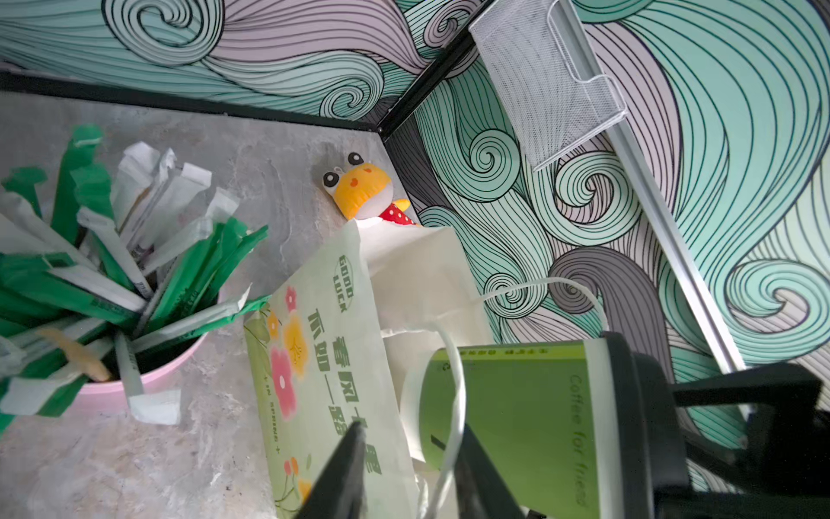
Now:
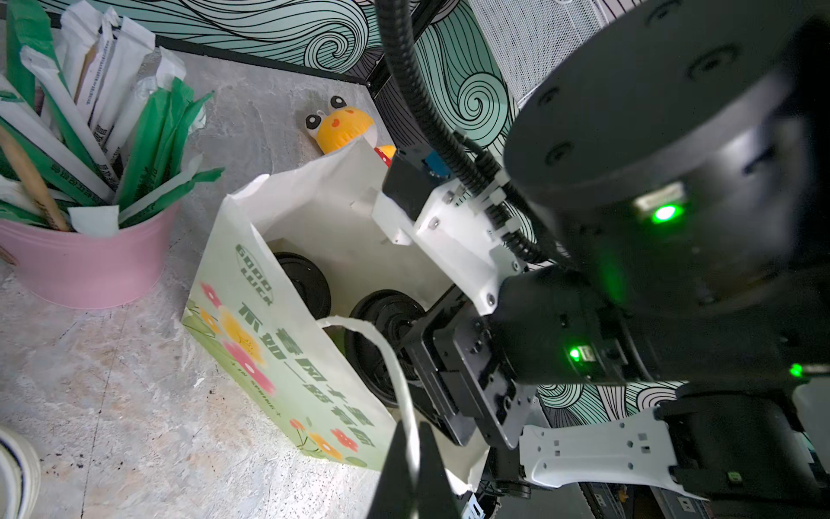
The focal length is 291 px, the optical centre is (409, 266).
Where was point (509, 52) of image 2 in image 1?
[527, 122]
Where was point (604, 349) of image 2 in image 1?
moved
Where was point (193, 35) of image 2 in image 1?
[214, 93]
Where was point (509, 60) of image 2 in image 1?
[526, 126]
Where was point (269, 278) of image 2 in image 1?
moved
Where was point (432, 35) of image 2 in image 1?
[446, 89]
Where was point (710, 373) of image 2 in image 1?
moved
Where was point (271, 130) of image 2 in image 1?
[289, 188]
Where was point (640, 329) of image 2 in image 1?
moved
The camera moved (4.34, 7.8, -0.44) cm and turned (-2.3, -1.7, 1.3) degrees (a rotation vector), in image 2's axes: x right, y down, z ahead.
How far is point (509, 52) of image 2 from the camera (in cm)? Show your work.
Same point in image 1: (527, 122)
Lens distortion: small, but non-square pixels can throw off triangulation
Estimated depth ≈ 50.6 cm
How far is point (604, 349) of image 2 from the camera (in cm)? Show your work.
Same point in image 1: it moved, so can't triangulate
Estimated depth ≈ 11.4 cm
